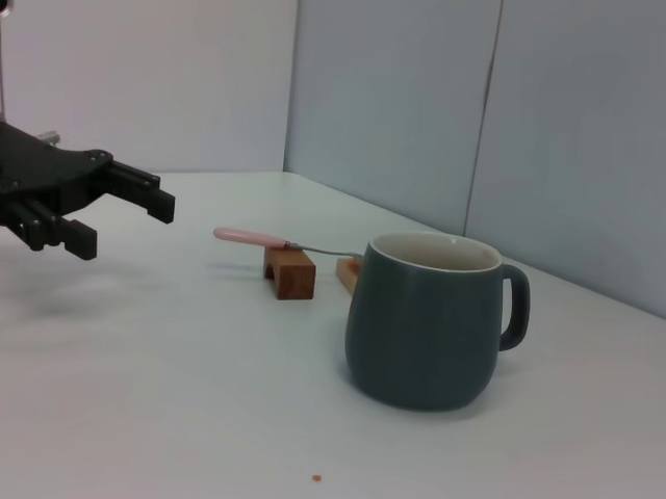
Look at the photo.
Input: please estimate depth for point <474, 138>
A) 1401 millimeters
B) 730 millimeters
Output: B) 730 millimeters
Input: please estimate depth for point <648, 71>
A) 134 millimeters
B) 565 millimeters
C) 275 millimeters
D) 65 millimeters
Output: B) 565 millimeters
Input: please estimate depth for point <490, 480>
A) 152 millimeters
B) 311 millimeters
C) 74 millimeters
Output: B) 311 millimeters
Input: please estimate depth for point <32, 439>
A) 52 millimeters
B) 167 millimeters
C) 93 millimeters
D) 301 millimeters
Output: D) 301 millimeters
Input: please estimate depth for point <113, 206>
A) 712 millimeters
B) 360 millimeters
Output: A) 712 millimeters
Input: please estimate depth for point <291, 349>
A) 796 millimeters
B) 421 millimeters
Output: B) 421 millimeters
